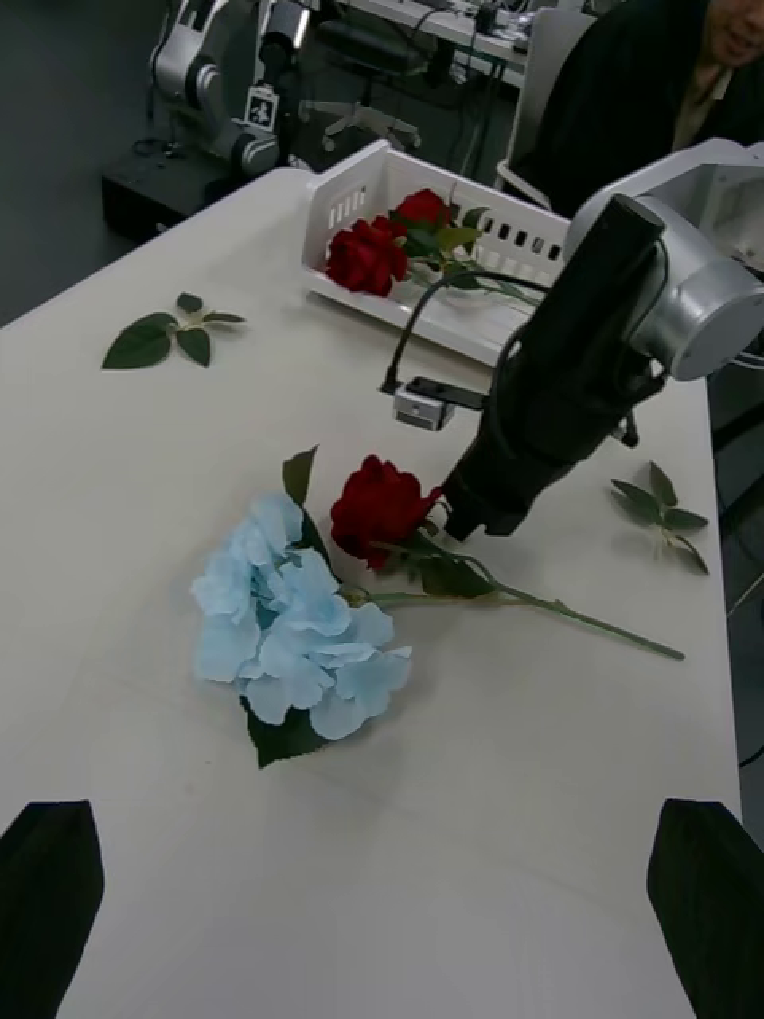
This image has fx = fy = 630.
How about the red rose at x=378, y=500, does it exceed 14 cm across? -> nope
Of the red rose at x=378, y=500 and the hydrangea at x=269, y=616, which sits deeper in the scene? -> the red rose
